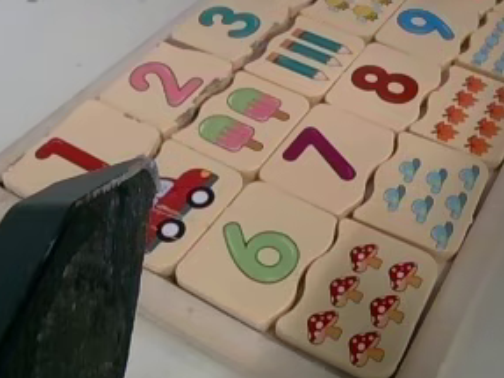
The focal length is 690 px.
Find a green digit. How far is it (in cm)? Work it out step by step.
Position in the image: (244, 250)
Opposite edges: (228, 248), (297, 263)
Span in the image = √((297 - 228)² + (263 - 248)²) = 71 px
Physical span ≈ 1.7 cm
Distance = focal length · physical span / span in the image = 690 · 1.7 / 71 = 16.5 cm
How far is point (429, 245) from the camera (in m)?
0.174
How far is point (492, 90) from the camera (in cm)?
21.9
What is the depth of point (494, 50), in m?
0.234
